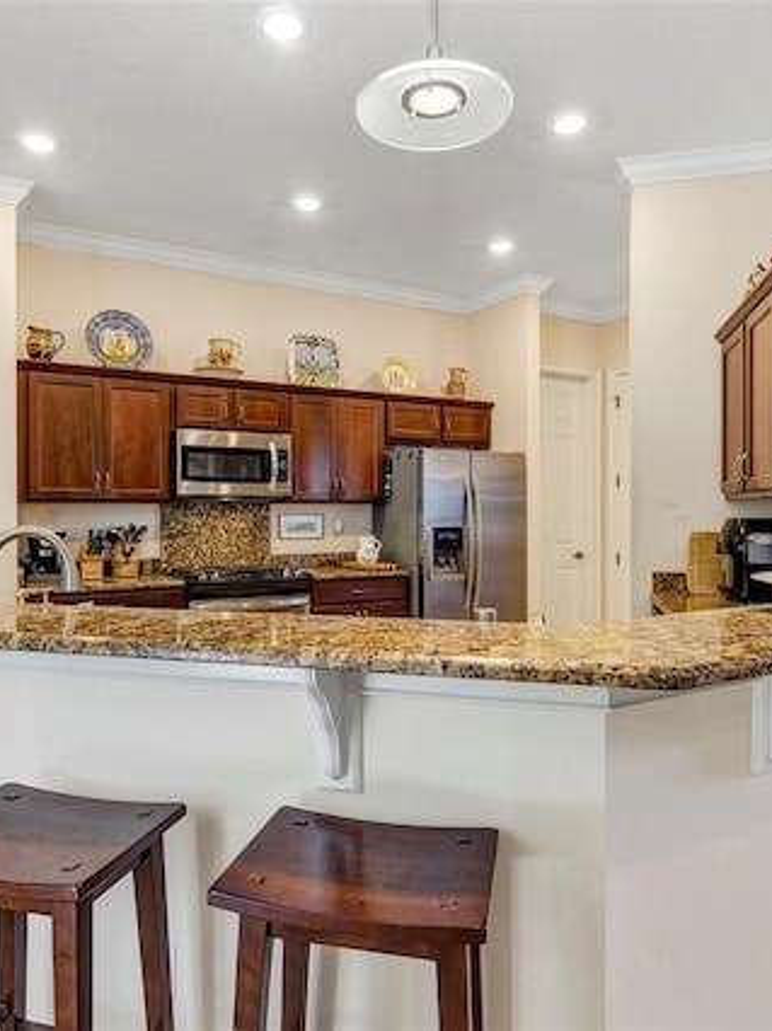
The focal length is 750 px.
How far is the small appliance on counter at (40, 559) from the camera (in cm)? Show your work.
Opposite edges: (61, 535), (61, 587)
True size ≈ 30.1 cm
Apparent size = 587 − 535 = 52 px
Distance from the camera = focal length × true size / apparent size = 750 × 30.1 / 52 = 434.1 cm
